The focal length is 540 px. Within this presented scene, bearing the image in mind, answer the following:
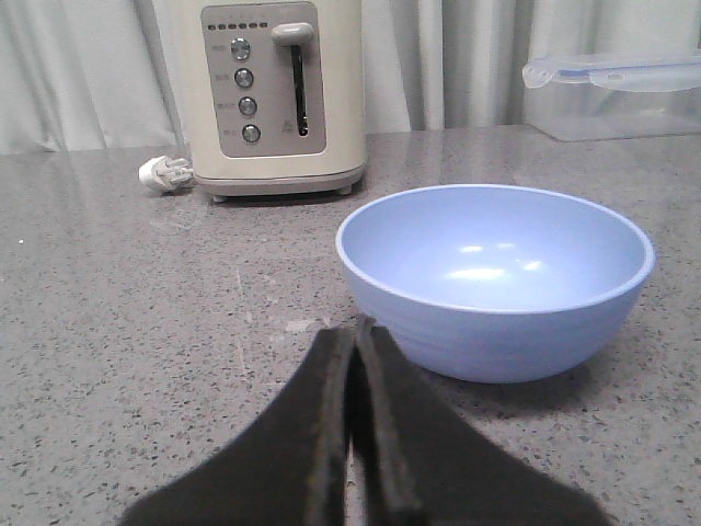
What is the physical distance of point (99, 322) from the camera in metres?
0.295

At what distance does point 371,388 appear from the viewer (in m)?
0.088

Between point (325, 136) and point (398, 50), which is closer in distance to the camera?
point (325, 136)

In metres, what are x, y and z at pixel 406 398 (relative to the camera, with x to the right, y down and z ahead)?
(0.009, 0.025, 0.085)

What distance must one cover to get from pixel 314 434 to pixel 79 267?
1.104ft

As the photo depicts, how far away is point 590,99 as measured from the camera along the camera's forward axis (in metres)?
0.567

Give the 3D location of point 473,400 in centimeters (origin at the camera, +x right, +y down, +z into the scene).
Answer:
(5.1, 6.7, 22.4)

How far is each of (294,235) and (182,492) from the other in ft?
1.091

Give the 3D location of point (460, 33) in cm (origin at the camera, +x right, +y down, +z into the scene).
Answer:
(13.3, -25.0, 65.9)

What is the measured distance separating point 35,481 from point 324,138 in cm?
29.6

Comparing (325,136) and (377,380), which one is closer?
(377,380)

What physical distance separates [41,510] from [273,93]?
0.990ft

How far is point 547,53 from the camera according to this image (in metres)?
0.666

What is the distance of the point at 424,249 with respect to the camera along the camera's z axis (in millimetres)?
298

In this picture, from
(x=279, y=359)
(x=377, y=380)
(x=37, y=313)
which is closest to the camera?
(x=377, y=380)

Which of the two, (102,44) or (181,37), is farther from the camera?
(102,44)

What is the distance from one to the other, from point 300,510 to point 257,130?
0.379m

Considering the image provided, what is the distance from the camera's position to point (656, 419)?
0.209m

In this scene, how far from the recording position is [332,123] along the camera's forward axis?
421 millimetres

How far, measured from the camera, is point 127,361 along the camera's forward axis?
0.860 feet

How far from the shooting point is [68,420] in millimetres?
226

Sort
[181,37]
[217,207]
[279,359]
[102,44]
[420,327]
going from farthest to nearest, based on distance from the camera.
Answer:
[102,44] → [217,207] → [181,37] → [279,359] → [420,327]

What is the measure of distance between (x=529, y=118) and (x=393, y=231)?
1.470 ft
